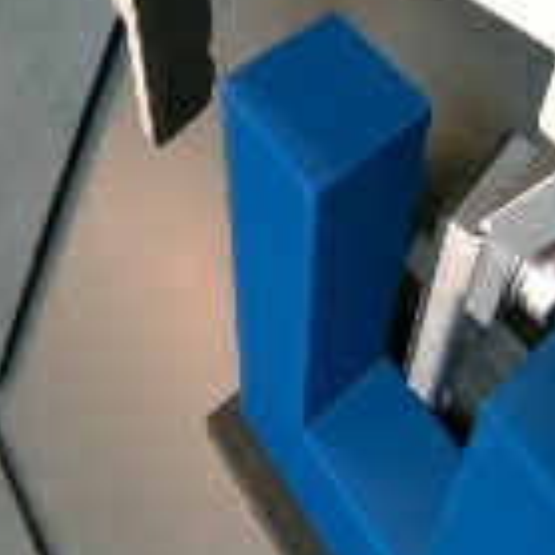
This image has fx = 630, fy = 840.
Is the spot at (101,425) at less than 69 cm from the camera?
yes
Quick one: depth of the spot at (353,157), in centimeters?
Roughly 12 cm.
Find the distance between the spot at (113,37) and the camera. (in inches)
It's 12 in away.
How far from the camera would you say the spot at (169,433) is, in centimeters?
27 cm, roughly.
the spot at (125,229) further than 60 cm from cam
no
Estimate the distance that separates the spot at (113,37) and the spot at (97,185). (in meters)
Around 0.05 m, point to point.
